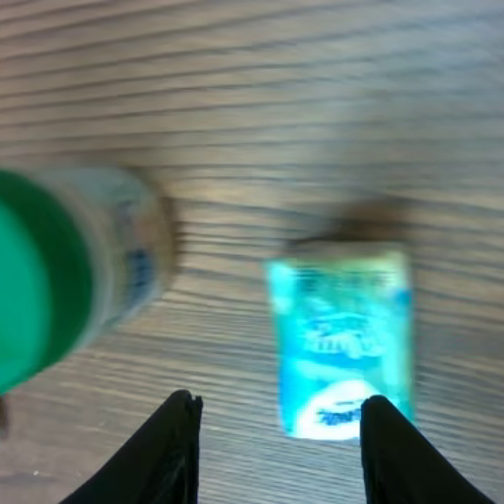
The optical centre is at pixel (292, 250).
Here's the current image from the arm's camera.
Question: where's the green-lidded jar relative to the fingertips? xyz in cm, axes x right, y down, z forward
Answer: (-7.3, -3.2, 2.2)

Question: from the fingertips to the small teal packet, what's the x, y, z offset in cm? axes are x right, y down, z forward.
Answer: (1.6, -2.4, 6.1)

